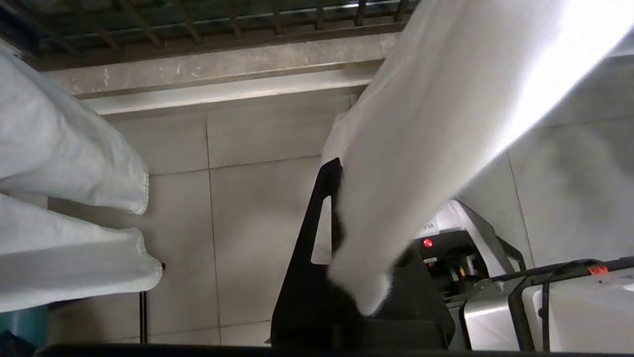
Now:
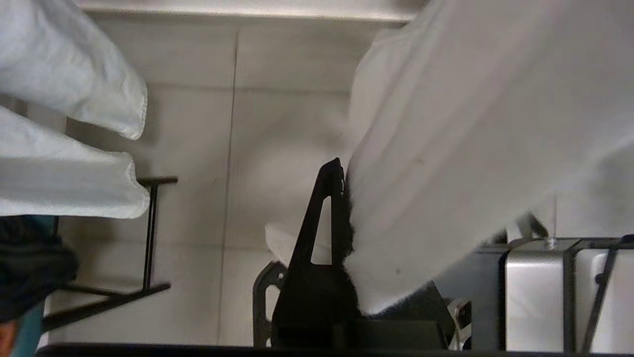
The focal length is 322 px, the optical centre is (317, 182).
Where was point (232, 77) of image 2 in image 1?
[206, 158]
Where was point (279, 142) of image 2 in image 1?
[258, 211]
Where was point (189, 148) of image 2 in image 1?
[173, 233]
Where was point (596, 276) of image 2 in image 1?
[539, 311]
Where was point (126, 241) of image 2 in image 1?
[118, 339]
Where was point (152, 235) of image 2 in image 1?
[145, 327]
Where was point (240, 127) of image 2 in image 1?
[219, 204]
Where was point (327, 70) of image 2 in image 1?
[292, 138]
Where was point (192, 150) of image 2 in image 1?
[176, 234]
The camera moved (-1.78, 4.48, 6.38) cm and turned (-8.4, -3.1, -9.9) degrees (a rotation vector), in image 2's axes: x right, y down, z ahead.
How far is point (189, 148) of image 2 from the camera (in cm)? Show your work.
Same point in image 1: (173, 233)
Lens distortion: small
Corrected for the turn = (173, 233) rotated by (8.4, 3.1, 9.9) degrees = (192, 162)
Parallax in y = 162 - 148 = 14 px
Pixels from centre = 162 - 182 = -20 px
Depth = (focal length · move down - pixels from centre · move ahead) / parallax = (322 · 4.48 - (-20) · 6.38) / 14 = (1442.56 - (-127.6)) / 14 = 1570.16 / 14 = 112.2 cm
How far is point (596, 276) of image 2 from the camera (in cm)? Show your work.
Same point in image 1: (539, 311)
Lens distortion: small
Corrected for the turn = (539, 311) rotated by (8.4, 3.1, 9.9) degrees = (531, 299)
Parallax in x = 531 - 596 = -65 px
Pixels from centre = 531 - 317 = 214 px
Depth = (focal length · move right - pixels from centre · move ahead) / parallax = (322 · (-1.78) - 214 · 6.38) / (-65) = (-573.16 - 1365.32) / (-65) = -1938.48 / (-65) = 29.8 cm
